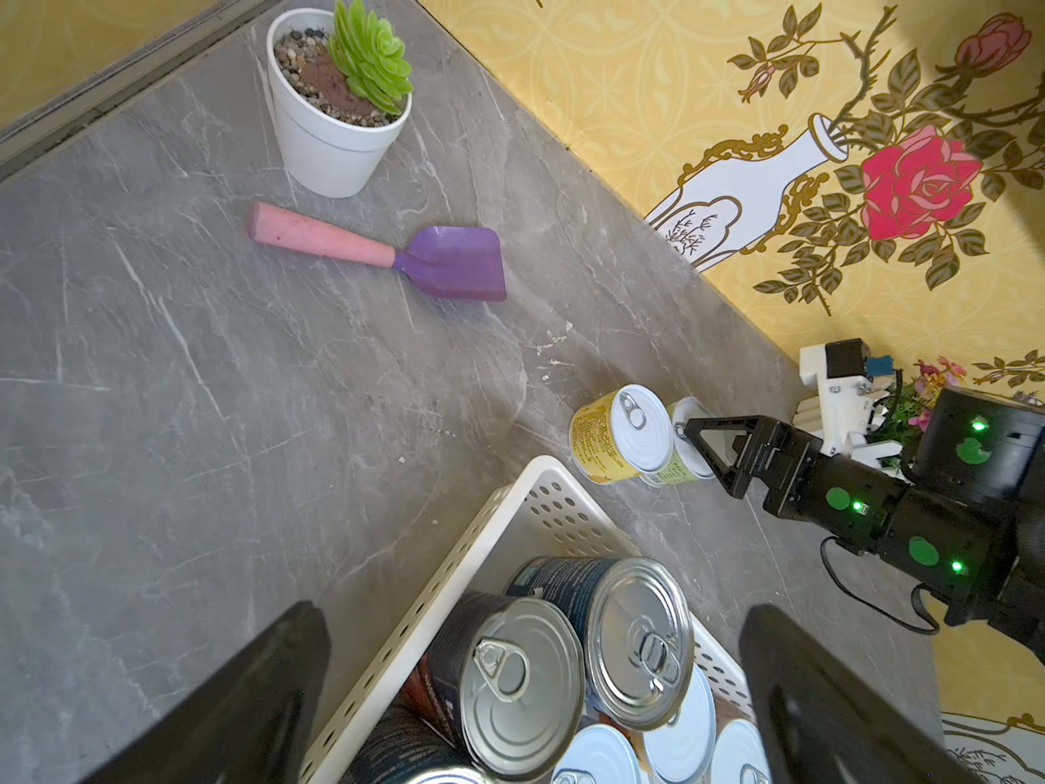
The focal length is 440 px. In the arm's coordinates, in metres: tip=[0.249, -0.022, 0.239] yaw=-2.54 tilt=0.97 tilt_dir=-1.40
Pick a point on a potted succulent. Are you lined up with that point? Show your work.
Potted succulent: at (338, 69)
Going straight down, the gripper lands at: (337, 587)
Gap right in the image ≈ -0.060 m
Gap up in the image ≈ 0.306 m
Image right, in the arm's axes = (cos(yaw), sin(yaw)) = (cos(-2.54), sin(-2.54)) = (-0.824, -0.566)
Image up, in the arm's axes = (-sin(yaw), cos(yaw)) = (0.566, -0.824)
Move = gap right × image right + gap up × image up = -0.060 × (-0.824, -0.566) + 0.306 × (0.566, -0.824) = (0.223, -0.218) m
New position = tip + move = (0.249, -0.022) + (0.223, -0.218) = (0.472, -0.240) m
Length of the move = √(0.223² + (-0.218)²) = 0.312 m
Lined up (within 0.02 m)? 0.312 ≥ 0.02, so no
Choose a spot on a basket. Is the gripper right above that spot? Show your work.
Basket: at (539, 515)
Going straight down, the gripper lands at: (337, 587)
Gap right in the image ≈ 0.142 m
Gap up in the image ≈ 0.048 m
Image right, in the arm's axes = (cos(yaw), sin(yaw)) = (cos(-2.54), sin(-2.54)) = (-0.824, -0.566)
Image up, in the arm's axes = (-sin(yaw), cos(yaw)) = (0.566, -0.824)
Move = gap right × image right + gap up × image up = 0.142 × (-0.824, -0.566) + 0.048 × (0.566, -0.824) = (-0.090, -0.120) m
New position = tip + move = (0.249, -0.022) + (-0.090, -0.120) = (0.159, -0.142) m
Length of the move = √((-0.090)² + (-0.120)²) = 0.150 m
Lined up (within 0.02 m)? 0.150 ≥ 0.02, so no
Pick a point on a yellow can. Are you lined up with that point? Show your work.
Yellow can: at (622, 428)
Going straight down, the gripper lands at: (337, 587)
Gap right in the image ≈ 0.202 m
Gap up in the image ≈ 0.115 m
Image right, in the arm's axes = (cos(yaw), sin(yaw)) = (cos(-2.54), sin(-2.54)) = (-0.824, -0.566)
Image up, in the arm's axes = (-sin(yaw), cos(yaw)) = (0.566, -0.824)
Move = gap right × image right + gap up × image up = 0.202 × (-0.824, -0.566) + 0.115 × (0.566, -0.824) = (-0.101, -0.209) m
New position = tip + move = (0.249, -0.022) + (-0.101, -0.209) = (0.148, -0.231) m
Length of the move = √((-0.101)² + (-0.209)²) = 0.232 m
Lined up (within 0.02 m)? 0.232 ≥ 0.02, so no
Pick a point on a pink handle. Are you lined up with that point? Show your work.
Pink handle: at (277, 227)
Going straight down, the gripper lands at: (337, 587)
Gap right in the image ≈ -0.076 m
Gap up in the image ≈ 0.216 m
Image right, in the arm's axes = (cos(yaw), sin(yaw)) = (cos(-2.54), sin(-2.54)) = (-0.824, -0.566)
Image up, in the arm's axes = (-sin(yaw), cos(yaw)) = (0.566, -0.824)
Move = gap right × image right + gap up × image up = -0.076 × (-0.824, -0.566) + 0.216 × (0.566, -0.824) = (0.185, -0.135) m
New position = tip + move = (0.249, -0.022) + (0.185, -0.135) = (0.434, -0.157) m
Length of the move = √(0.185² + (-0.135)²) = 0.229 m
Lined up (within 0.02 m)? 0.229 ≥ 0.02, so no
